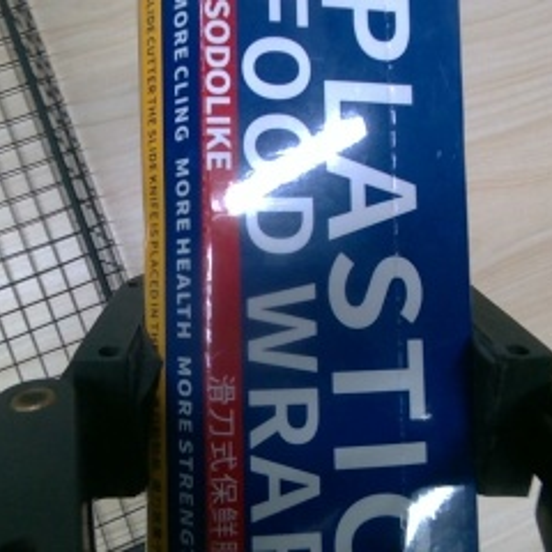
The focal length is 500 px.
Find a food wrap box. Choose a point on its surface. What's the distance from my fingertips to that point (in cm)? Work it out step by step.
Where the fingertips would meet: at (286, 309), depth ~ 11.4 cm
Food wrap box: at (309, 281), depth ~ 6.5 cm
Ahead = object depth - fingertip depth = 6.5 - 11.4 = -4.9 cm
Right of the fingertips ~ -0.1 cm
Down from the fingertips ~ -0.7 cm
Distance = sqrt(ahead**2 + right**2 + down**2) = sqrt((-4.9)**2 + (-0.1)**2 + (-0.7)**2) = 5.0 cm
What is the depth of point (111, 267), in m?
0.250
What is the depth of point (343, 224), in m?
0.066
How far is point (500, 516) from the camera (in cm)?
26.7
